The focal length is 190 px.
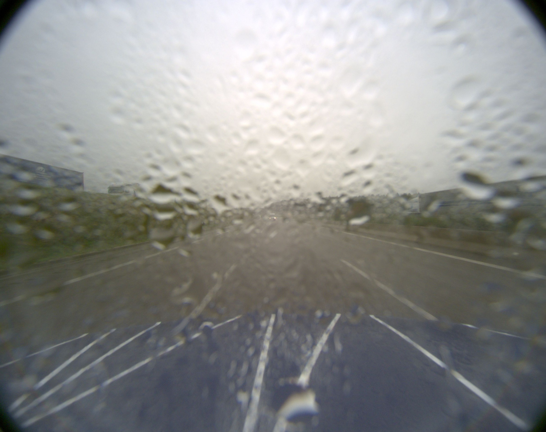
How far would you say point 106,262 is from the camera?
7.77 m

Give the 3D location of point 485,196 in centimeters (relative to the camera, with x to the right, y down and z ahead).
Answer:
(1839, -192, 1669)

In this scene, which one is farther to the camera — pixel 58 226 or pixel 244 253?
pixel 58 226

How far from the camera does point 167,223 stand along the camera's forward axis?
2135cm

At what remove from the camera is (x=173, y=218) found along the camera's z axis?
24.5m

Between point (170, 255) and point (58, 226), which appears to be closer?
point (170, 255)

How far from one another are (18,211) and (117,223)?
19.0 feet

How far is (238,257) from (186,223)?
20823 millimetres

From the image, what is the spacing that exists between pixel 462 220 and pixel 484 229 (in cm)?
100

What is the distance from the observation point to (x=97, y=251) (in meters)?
9.44

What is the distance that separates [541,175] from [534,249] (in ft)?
46.2

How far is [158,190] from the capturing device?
37.1 metres

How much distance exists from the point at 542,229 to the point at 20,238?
1979cm

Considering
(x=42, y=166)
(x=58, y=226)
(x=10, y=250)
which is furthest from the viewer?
(x=42, y=166)

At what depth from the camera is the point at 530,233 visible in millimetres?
6150

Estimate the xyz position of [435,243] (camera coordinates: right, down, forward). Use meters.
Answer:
(7.14, 1.11, 8.50)

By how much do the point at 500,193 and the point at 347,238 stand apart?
14327 millimetres

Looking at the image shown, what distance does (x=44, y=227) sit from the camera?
9.94 metres

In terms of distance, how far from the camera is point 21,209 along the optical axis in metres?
10.1

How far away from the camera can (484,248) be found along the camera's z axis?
655cm

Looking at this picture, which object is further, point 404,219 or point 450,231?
point 404,219

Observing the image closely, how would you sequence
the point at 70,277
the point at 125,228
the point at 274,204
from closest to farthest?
the point at 274,204, the point at 70,277, the point at 125,228

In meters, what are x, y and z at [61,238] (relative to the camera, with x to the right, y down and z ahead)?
(-11.84, 1.11, 10.67)
